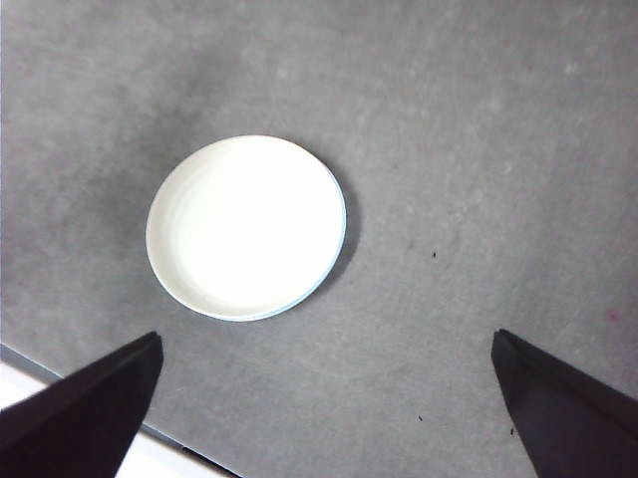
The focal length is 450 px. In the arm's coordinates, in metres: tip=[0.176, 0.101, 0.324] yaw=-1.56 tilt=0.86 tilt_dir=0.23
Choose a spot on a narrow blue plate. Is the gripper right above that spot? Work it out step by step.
Narrow blue plate: pixel (331, 259)
Spot straight below the gripper: (411, 425)
Offset right in the image ~ -0.064 m
Offset up in the image ~ 0.150 m
Image right, in the arm's axes = (cos(yaw), sin(yaw)) = (cos(-1.56), sin(-1.56)) = (0.011, -1.000)
Image up, in the arm's axes = (-sin(yaw), cos(yaw)) = (1.000, 0.011)
Move = offset right * image right + offset up * image up = -0.064 * (0.011, -1.000) + 0.150 * (1.000, 0.011) = (0.149, 0.066) m
Target = tip + move = (0.176, 0.101) + (0.149, 0.066) = (0.325, 0.167) m
Distance to move = sqrt(0.149**2 + 0.066**2) = 0.163 m
Lined up (within 0.02 m)? 0.163 >= 0.02, so no
